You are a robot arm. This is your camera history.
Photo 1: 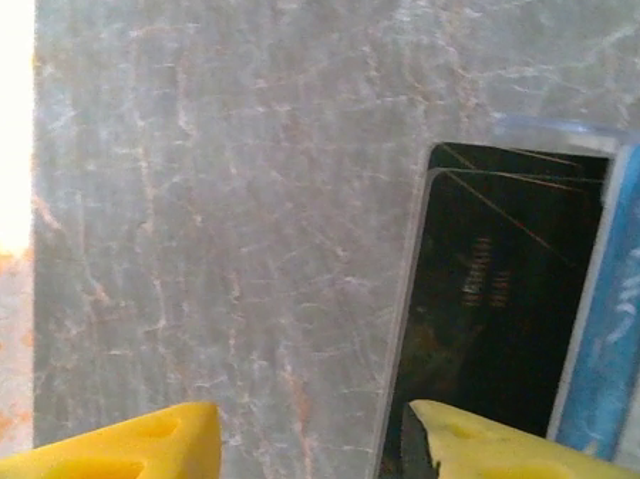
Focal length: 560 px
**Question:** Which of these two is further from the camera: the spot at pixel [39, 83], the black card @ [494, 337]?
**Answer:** the spot at pixel [39, 83]

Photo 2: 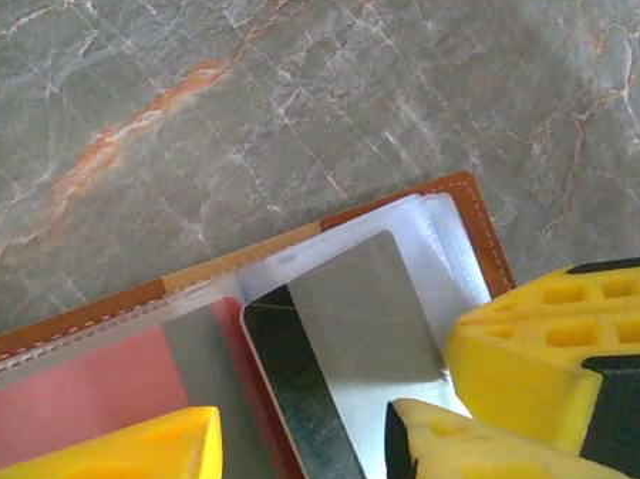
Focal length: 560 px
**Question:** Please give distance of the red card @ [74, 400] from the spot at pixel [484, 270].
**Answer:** 11.6 cm

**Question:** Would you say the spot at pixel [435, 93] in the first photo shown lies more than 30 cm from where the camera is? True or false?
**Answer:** false

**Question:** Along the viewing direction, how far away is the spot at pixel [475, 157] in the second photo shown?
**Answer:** 18.2 cm

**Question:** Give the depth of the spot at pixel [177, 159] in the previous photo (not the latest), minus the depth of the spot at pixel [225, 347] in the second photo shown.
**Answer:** 18.9 cm

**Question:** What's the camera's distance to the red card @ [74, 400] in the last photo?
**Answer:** 9.6 cm

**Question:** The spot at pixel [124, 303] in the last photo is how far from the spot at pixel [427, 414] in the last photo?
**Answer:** 5.9 cm

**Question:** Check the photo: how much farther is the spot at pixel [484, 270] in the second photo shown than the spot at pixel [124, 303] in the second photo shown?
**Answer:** 6.0 cm

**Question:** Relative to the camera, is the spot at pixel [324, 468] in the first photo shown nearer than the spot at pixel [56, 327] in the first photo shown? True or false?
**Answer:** true

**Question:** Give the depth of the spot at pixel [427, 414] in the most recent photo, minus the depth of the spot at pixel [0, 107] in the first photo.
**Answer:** -28.3 cm

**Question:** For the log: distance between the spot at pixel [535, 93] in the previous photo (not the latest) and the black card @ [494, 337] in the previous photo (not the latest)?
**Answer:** 11.2 cm

